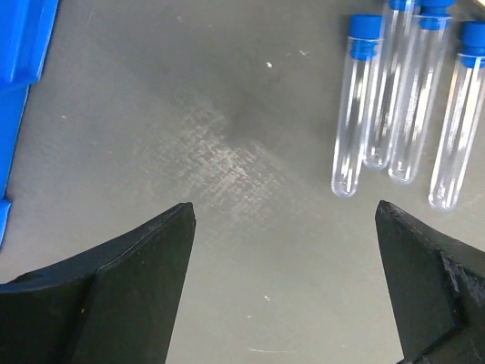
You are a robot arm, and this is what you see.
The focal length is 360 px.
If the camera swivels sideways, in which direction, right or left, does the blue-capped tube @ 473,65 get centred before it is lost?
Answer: right
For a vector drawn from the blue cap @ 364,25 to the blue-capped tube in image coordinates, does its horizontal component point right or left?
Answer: right
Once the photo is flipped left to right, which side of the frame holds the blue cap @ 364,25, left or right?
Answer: left
